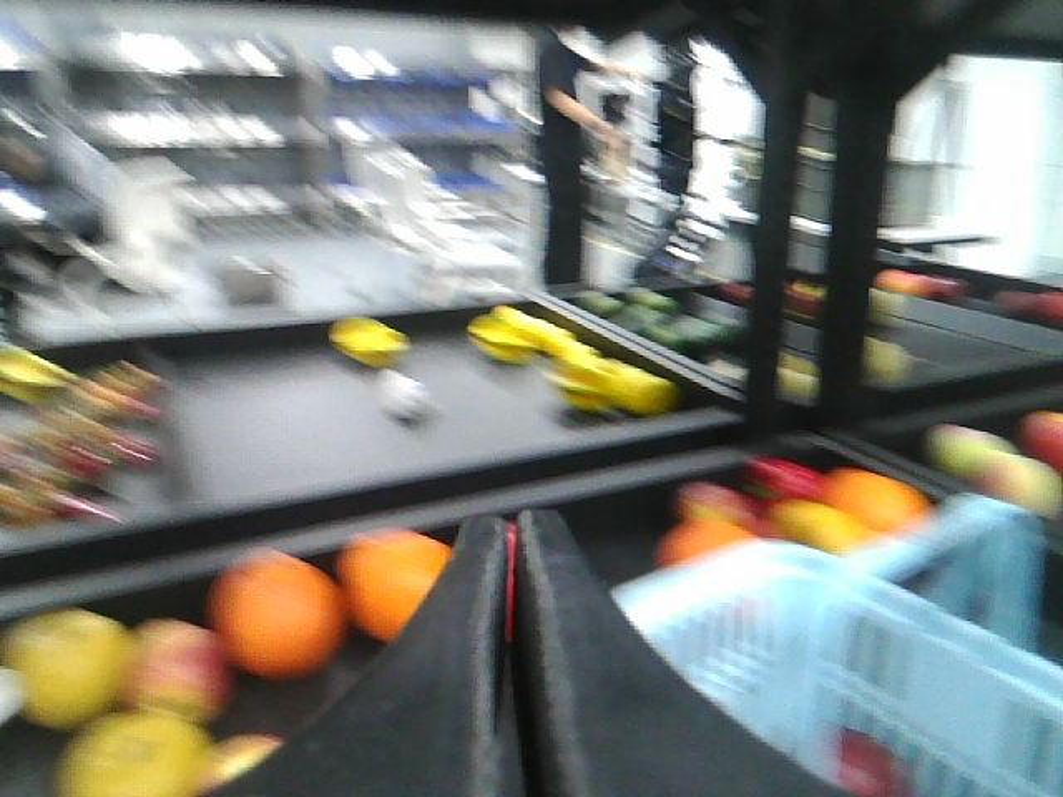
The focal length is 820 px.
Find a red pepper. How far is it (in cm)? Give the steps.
Pixel: (776, 480)
Edges: (747, 475), (822, 486)
Size in the image = √((822 - 747)² + (486 - 475)²) = 76 px
Physical size ≈ 8.2 cm
Depth = focal length · physical size / size in the image = 820 · 8.2 / 76 = 88.5 cm
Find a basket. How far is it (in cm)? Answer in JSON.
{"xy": [809, 648], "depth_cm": 58.4}
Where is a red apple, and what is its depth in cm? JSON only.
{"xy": [178, 676], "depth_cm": 60.9}
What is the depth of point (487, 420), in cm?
122.3
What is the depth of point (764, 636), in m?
0.589
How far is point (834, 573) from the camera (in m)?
0.559
